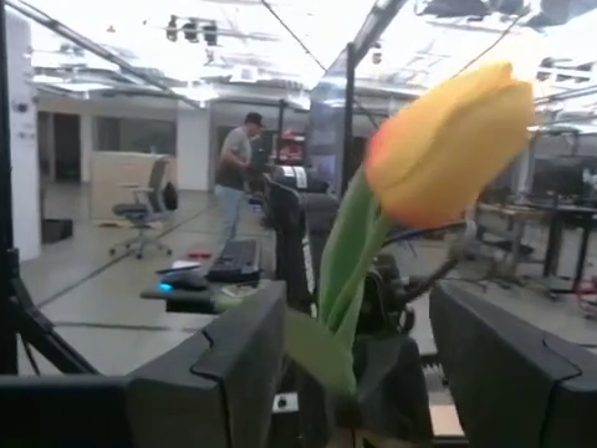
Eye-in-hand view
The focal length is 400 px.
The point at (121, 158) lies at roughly 4.9 meters from the camera.
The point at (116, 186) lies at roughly 4.9 meters from the camera.
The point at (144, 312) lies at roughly 3.1 meters from the camera.
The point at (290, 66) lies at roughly 4.8 meters from the camera.
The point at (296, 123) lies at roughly 4.7 meters from the camera.
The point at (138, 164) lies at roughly 4.9 meters from the camera.
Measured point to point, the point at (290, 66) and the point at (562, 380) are 5.1 meters apart.
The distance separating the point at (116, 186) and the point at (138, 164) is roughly 0.4 meters.
